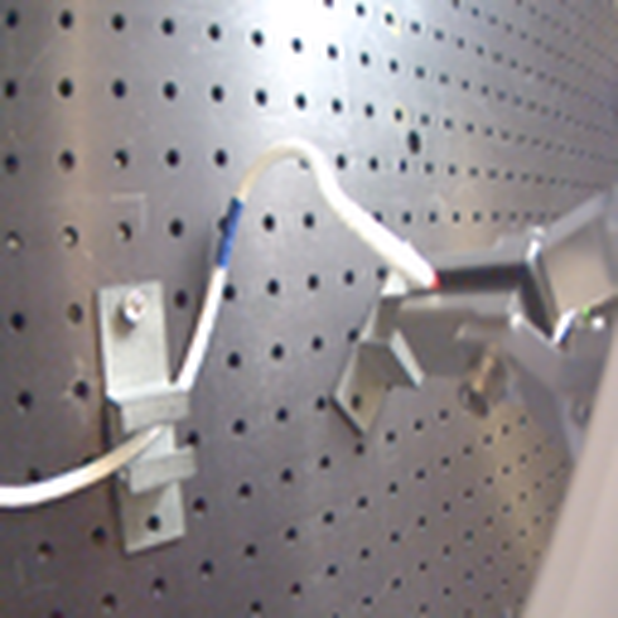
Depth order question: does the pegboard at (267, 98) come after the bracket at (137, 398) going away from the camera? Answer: yes
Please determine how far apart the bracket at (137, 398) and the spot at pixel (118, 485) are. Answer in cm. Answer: about 3.8 centimeters
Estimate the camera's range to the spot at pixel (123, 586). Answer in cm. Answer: about 21.0 centimeters
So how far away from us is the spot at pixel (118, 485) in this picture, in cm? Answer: about 20.6 centimeters
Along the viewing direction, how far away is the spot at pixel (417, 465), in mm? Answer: about 319 millimeters
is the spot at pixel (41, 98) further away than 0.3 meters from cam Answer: no
